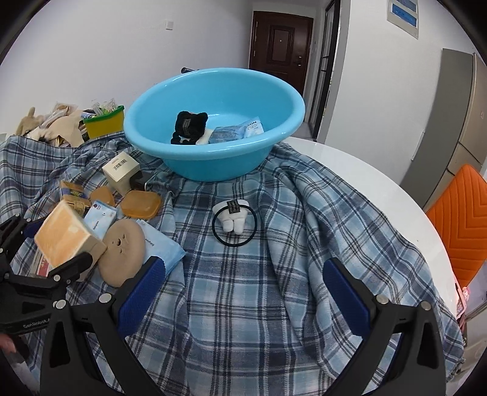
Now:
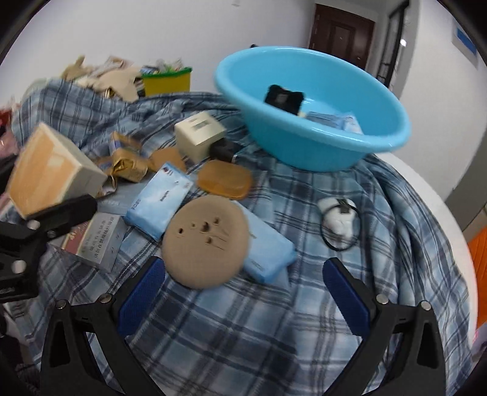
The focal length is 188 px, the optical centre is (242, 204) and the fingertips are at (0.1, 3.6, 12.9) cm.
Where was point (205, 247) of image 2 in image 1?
[119, 256]
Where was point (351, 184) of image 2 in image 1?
[250, 185]
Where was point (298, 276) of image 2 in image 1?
[192, 271]
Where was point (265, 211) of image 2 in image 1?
[167, 224]
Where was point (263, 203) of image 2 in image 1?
[166, 218]
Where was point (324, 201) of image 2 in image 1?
[216, 206]
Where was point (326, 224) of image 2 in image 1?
[220, 225]
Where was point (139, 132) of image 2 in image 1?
[80, 176]
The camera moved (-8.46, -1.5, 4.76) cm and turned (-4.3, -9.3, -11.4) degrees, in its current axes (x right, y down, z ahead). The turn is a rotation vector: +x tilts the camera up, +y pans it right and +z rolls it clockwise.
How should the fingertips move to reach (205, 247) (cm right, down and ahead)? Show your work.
In image 1: (119, 256)
Lens distortion: too large to triangulate
Estimated depth ~ 14.2 cm
Right of the camera = (x - centre x) * depth / focal length = (205 - 242) * 14.2 / 188 = -2.8 cm
Down from the camera = (y - centre y) * depth / focal length = (247 - 204) * 14.2 / 188 = 3.2 cm
Offset = (right, down, depth) - fingertips = (-2.8, 3.2, 14.2) - (0.1, 3.6, 12.9) = (-2.9, -0.4, 1.3) cm
Is that point where the fingertips would close? maybe
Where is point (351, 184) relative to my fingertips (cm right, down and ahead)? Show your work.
In image 1: (250, 185)
Lens distortion: too large to triangulate
Estimated depth ~ 22.3 cm
Right of the camera ~ 14.8 cm
Down from the camera ~ -2.7 cm
Offset = (right, down, depth) - fingertips = (14.8, -2.7, 22.3) - (0.1, 3.6, 12.9) = (14.7, -6.3, 9.4) cm
Is that point where the fingertips would close? no
